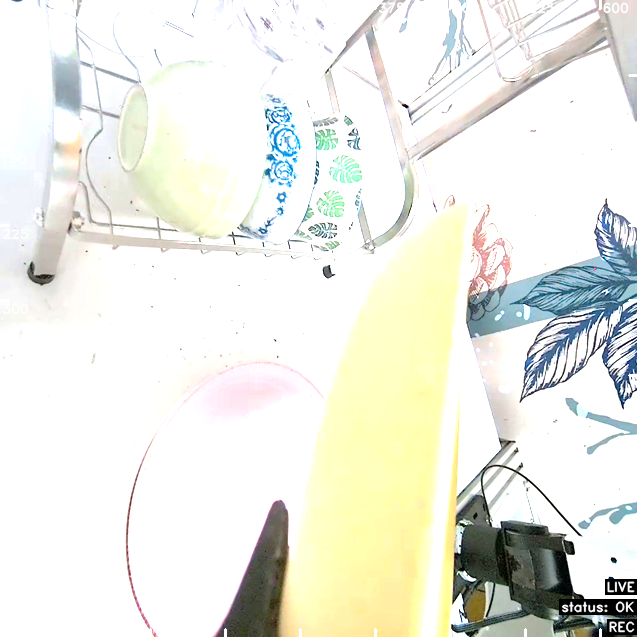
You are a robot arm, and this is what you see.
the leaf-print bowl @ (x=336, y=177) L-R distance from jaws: 2.3 cm to the right.
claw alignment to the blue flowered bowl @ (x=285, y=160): 1.7 cm to the left, 6.2 cm up.
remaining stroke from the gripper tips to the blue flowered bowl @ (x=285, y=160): 21.7 cm.
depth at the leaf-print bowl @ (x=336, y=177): 30.0 cm.
